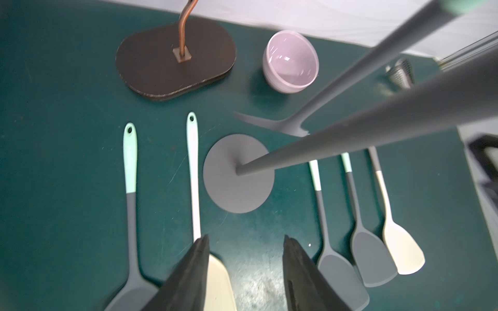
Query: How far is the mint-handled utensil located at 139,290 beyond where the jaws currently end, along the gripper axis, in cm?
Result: 7.9 centimeters.
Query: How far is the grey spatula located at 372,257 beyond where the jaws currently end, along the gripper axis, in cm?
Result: 16.3 centimeters.
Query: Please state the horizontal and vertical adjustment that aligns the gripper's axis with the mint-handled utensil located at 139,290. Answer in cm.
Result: Left: 15.7 centimeters, down: 20.0 centimeters.
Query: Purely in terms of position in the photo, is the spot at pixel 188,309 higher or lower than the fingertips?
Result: Lower.
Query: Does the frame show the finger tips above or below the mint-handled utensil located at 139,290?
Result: Above.
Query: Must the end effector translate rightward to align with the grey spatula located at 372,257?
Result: Yes.
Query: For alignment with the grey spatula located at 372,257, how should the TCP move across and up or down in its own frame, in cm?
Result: Right: 25.9 centimeters, down: 25.7 centimeters.
